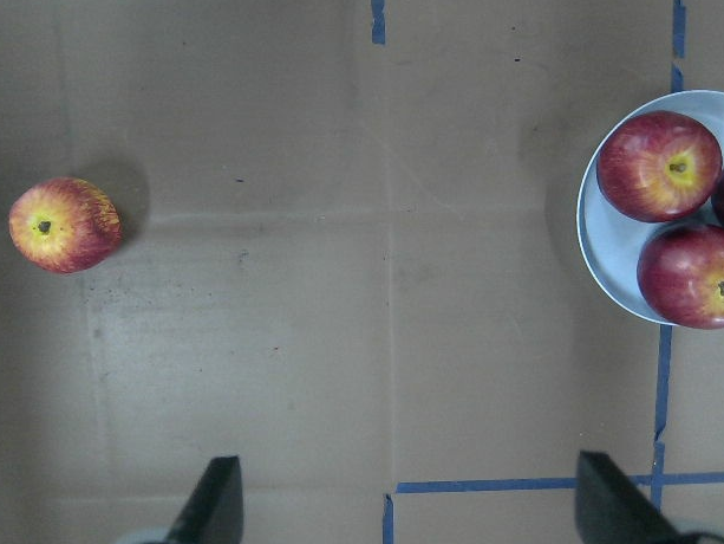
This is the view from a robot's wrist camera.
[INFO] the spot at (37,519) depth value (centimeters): 48.3
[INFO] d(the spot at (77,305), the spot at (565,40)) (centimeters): 44.7
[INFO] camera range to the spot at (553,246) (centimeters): 44.9
